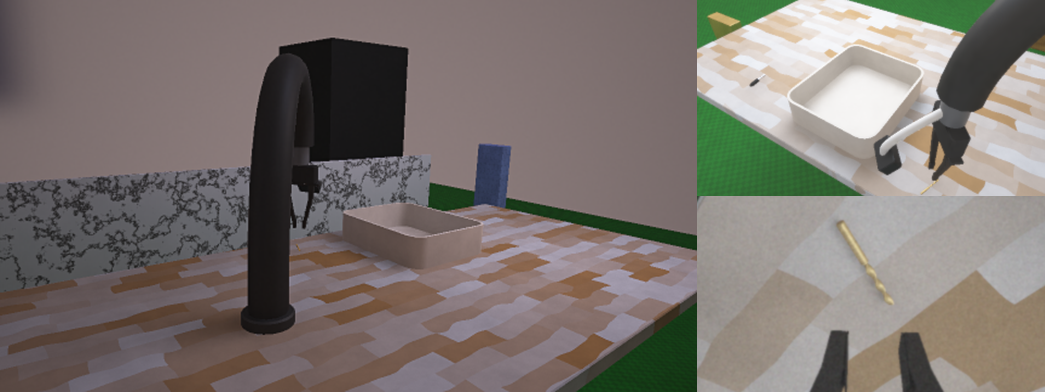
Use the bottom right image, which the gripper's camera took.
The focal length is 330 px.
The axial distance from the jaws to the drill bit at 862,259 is 4.9cm.
